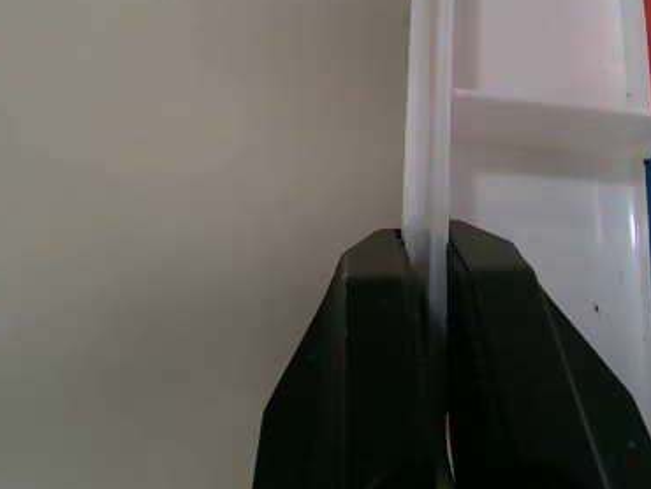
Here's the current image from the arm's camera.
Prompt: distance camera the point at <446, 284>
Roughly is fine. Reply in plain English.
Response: Around 8 centimeters.

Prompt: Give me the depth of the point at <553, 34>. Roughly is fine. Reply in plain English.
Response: It's roughly 12 centimeters from the lens.

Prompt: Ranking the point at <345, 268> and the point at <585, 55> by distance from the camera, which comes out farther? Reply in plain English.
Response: Looks like the point at <585, 55>.

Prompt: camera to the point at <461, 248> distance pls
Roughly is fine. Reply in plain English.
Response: The point at <461, 248> sits about 8 centimeters away.

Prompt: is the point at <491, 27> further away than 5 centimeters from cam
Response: yes

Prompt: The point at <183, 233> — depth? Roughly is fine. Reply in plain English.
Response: It's roughly 12 centimeters from the lens.

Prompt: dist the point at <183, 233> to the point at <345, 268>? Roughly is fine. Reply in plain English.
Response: 5 centimeters or so.

